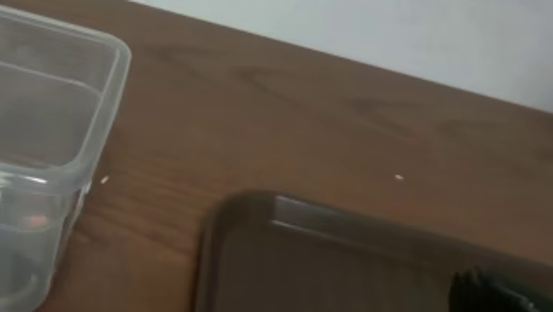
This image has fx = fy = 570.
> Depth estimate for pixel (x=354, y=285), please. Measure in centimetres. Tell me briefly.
Roughly 36 cm.
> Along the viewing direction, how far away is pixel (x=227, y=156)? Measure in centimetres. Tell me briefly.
Around 42 cm.
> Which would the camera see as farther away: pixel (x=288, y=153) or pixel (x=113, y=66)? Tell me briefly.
The more distant is pixel (x=288, y=153).
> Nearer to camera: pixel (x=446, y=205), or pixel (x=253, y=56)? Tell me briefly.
Pixel (x=446, y=205) sits closer.
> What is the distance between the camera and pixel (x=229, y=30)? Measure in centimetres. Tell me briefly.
60 cm, roughly.
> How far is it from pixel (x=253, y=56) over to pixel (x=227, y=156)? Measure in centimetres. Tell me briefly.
Around 18 cm.
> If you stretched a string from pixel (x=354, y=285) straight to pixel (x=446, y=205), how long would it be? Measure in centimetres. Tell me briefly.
I'd say 14 cm.
